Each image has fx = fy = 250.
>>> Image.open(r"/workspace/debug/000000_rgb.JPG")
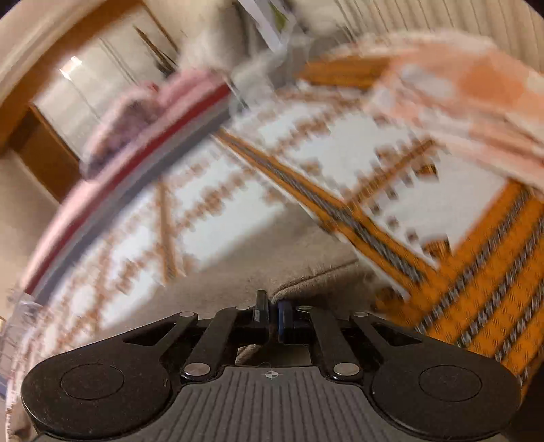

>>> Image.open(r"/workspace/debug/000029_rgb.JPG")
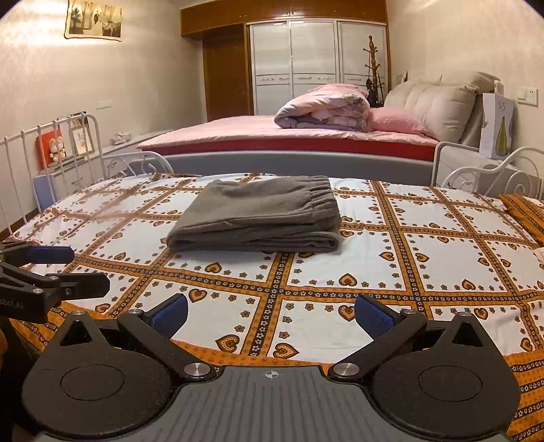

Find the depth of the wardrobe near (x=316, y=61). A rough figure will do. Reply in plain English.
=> It's roughly 318 centimeters from the lens.
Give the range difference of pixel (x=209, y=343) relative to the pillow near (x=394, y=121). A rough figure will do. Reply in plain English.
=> That's about -100 centimeters.
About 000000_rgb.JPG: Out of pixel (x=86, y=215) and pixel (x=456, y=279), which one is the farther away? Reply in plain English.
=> I think pixel (x=86, y=215).
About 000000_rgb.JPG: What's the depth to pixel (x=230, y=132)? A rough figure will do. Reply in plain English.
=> The depth is 60 centimeters.
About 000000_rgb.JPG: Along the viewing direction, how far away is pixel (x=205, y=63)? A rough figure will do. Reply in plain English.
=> I'd estimate 116 centimeters.
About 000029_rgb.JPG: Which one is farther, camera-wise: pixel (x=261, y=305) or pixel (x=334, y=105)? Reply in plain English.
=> pixel (x=334, y=105)
